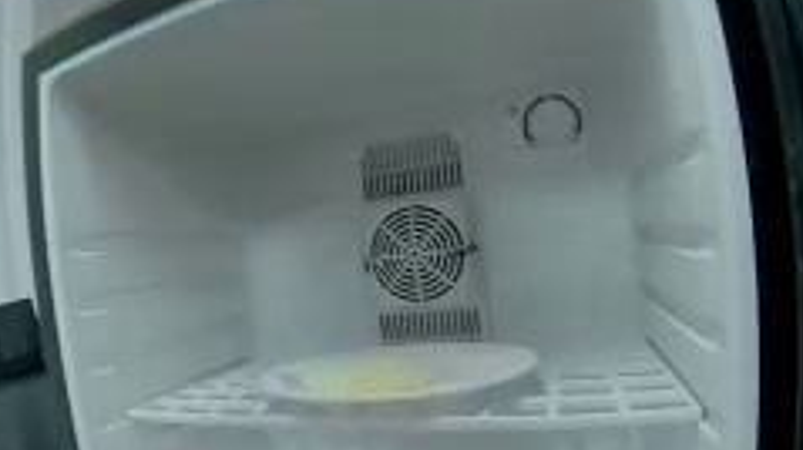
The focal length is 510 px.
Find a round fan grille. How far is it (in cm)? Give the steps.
Pixel: (418, 250)
Endpoints: (384, 219), (451, 286)
Apparent size = sqrt((451 - 384)^2 + (286 - 219)^2) = 95 px
Actual size: about 7.9 cm
Depth = focal length * actual size / apparent size = 510 * 7.9 / 95 = 42.4 cm
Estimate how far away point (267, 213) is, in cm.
47.3
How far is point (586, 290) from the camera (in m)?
0.380
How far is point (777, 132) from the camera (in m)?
0.137
